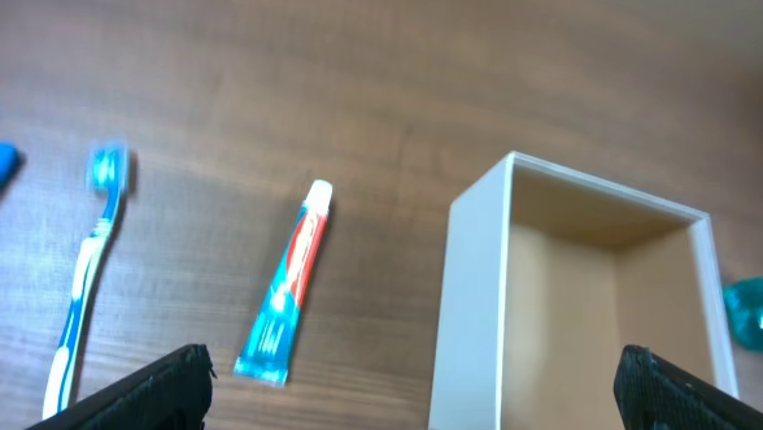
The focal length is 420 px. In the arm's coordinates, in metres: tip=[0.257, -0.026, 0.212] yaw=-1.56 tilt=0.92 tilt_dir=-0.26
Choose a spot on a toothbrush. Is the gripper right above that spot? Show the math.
Toothbrush: pixel (108, 174)
Where the gripper would land: (306, 390)
Offset right in the image ≈ -0.148 m
Offset up in the image ≈ 0.132 m
Image right, in the arm's axes = (cos(yaw), sin(yaw)) = (cos(-1.56), sin(-1.56)) = (0.011, -1.000)
Image up, in the arm's axes = (-sin(yaw), cos(yaw)) = (1.000, 0.011)
Move = offset right × image right + offset up × image up = -0.148 × (0.011, -1.000) + 0.132 × (1.000, 0.011) = (0.130, 0.149) m
Goal = tip + move = (0.257, -0.026) + (0.130, 0.149) = (0.387, 0.123) m
Distance to move = √(0.130² + 0.149²) = 0.198 m
Lined up (within 0.02 m)? 0.198 ≥ 0.02, so no
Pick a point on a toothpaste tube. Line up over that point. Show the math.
Toothpaste tube: pixel (264, 359)
Where the gripper would land: (306, 390)
Offset right in the image ≈ -0.031 m
Offset up in the image ≈ 0.018 m
Image right, in the arm's axes = (cos(yaw), sin(yaw)) = (cos(-1.56), sin(-1.56)) = (0.011, -1.000)
Image up, in the arm's axes = (-sin(yaw), cos(yaw)) = (1.000, 0.011)
Move = offset right × image right + offset up × image up = -0.031 × (0.011, -1.000) + 0.018 × (1.000, 0.011) = (0.018, 0.031) m
Goal = tip + move = (0.257, -0.026) + (0.018, 0.031) = (0.275, 0.005) m
Distance to move = √(0.018² + 0.031²) = 0.036 m
Already lined up (within 0.02 m)? 0.036 ≥ 0.02, so no
